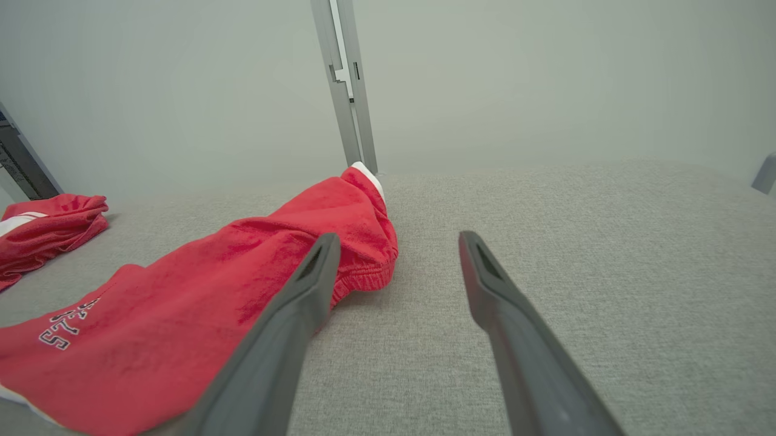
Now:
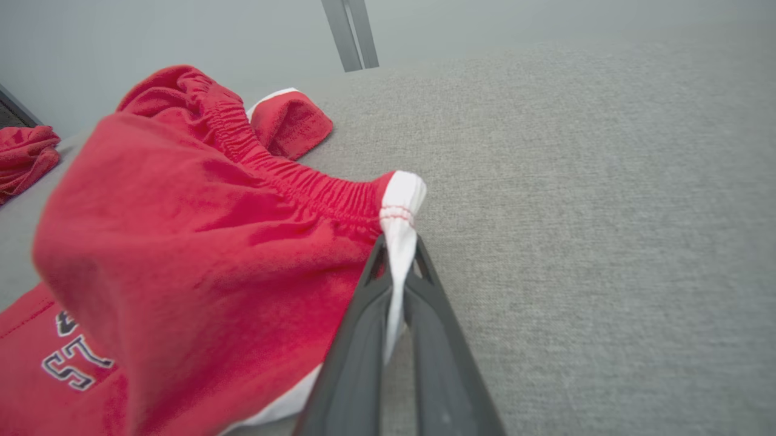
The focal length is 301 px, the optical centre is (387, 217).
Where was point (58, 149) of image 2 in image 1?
[103, 214]
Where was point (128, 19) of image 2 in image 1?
[172, 112]
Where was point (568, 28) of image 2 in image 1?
[524, 152]
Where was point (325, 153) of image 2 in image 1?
hidden
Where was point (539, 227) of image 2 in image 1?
hidden
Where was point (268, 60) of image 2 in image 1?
[285, 155]
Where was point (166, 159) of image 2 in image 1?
[270, 241]
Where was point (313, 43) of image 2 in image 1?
[325, 147]
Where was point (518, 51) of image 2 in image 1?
[484, 176]
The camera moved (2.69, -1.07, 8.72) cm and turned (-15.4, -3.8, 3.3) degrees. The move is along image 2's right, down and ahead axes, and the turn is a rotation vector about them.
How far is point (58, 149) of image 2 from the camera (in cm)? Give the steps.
In image 1: (103, 214)
Lens distortion: too large to triangulate
Estimated depth: about 38.5 cm
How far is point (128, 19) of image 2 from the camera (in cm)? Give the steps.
In image 1: (172, 112)
Lens distortion: too large to triangulate
Estimated depth: about 59.9 cm
